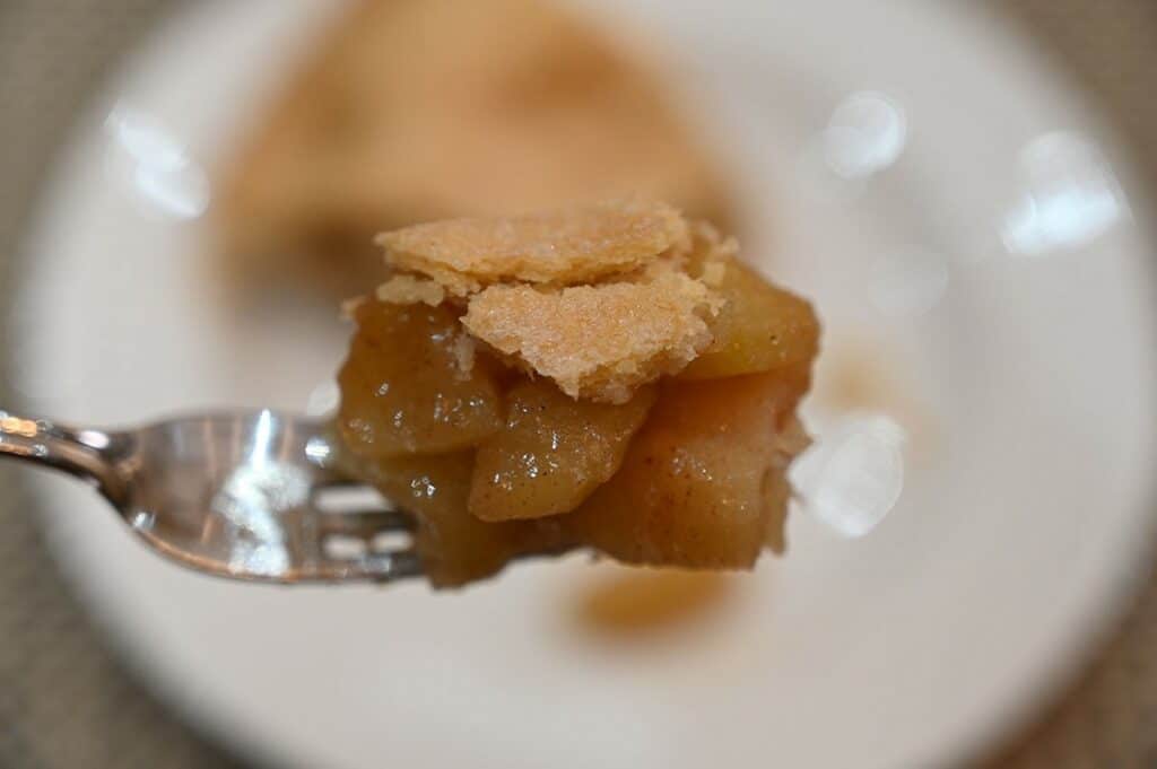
Operator: Length of the golden brown crust located at [537, 244] (longest side)?
1) 2.0 cm 2) 4.2 cm
Robot: 2
Operator: Find the distance between the golden brown crust located at [537, 244] and the camera.
1) 21.5 cm 2) 10.4 cm 3) 92.2 cm 4) 44.5 cm
Robot: 1
